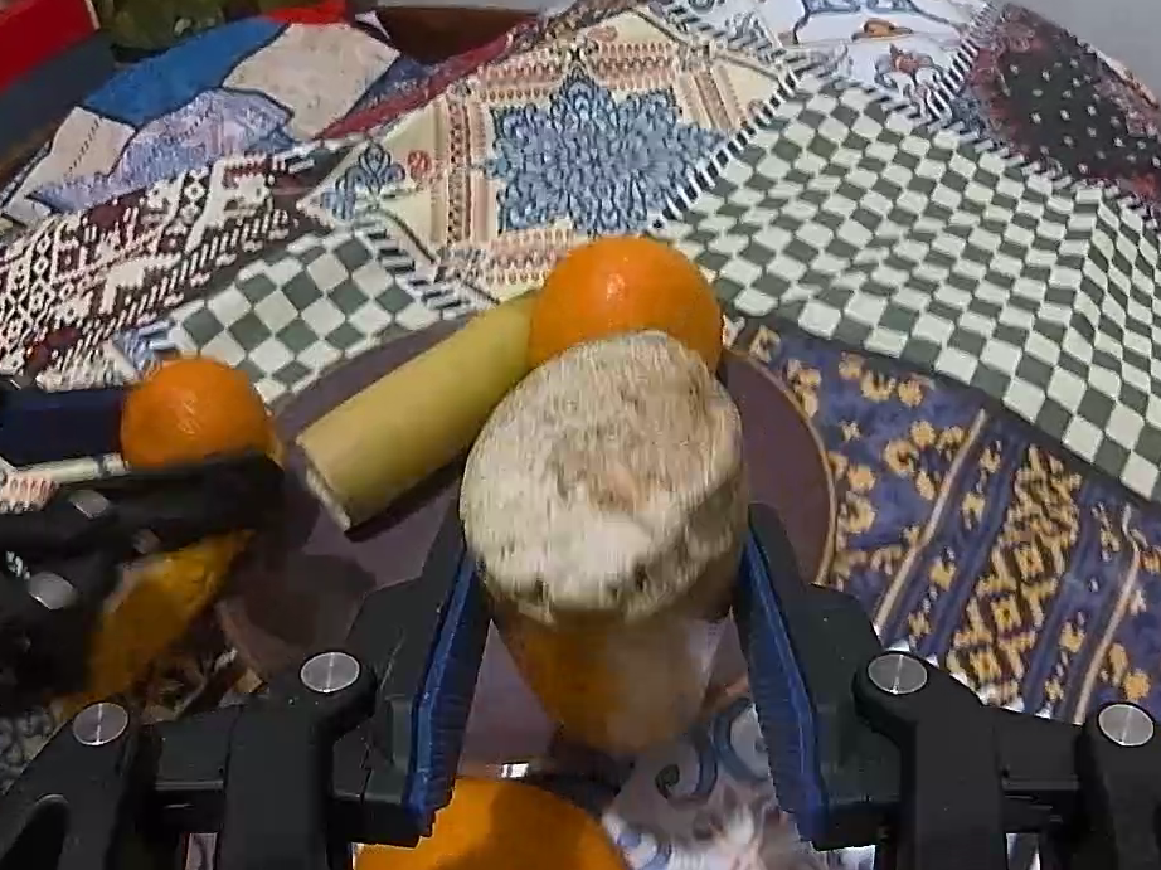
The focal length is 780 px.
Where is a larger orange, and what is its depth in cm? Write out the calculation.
Location: (616, 285)
Edges: (536, 300), (717, 304)
Size in the image = √((717 − 536)² + (304 − 300)²) = 181 px
Actual size ≈ 6.0 cm
Depth = focal length × actual size ÷ size in the image = 780 × 6.0 ÷ 181 = 25.9 cm
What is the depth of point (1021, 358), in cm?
27.3
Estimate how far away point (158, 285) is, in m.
0.328
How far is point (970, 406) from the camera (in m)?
0.264
